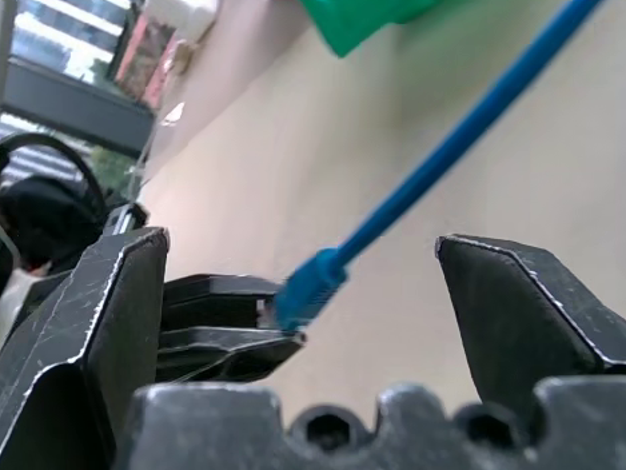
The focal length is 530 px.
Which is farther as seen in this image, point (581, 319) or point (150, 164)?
point (150, 164)

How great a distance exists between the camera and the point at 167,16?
0.585 metres

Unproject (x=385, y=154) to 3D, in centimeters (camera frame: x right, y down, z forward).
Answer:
(3.2, -3.7, 24.3)

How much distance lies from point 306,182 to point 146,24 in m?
0.628

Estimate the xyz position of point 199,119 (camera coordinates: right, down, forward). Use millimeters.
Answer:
(-118, -120, 535)

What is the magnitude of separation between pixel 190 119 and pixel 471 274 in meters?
0.519

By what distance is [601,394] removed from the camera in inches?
2.36

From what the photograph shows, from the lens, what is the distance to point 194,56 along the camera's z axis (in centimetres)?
62.3

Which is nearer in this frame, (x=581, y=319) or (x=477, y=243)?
(x=581, y=319)

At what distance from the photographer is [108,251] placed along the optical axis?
0.079 m

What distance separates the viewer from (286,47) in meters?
0.382

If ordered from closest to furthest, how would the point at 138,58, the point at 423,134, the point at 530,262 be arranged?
the point at 530,262 < the point at 423,134 < the point at 138,58

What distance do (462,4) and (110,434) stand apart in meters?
0.223

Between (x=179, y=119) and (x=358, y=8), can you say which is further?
(x=179, y=119)

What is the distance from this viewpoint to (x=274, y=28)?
0.415 metres

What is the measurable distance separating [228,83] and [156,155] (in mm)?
236

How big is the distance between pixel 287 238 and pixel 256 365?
0.146 m

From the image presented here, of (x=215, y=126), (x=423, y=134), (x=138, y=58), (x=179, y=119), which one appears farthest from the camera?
(x=138, y=58)

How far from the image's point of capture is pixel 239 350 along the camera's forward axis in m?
0.152

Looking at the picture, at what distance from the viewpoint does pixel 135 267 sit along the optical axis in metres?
0.078

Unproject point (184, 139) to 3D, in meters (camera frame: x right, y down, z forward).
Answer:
(-0.141, -0.105, 0.565)

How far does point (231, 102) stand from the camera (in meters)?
0.455

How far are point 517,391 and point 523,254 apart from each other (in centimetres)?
2.1
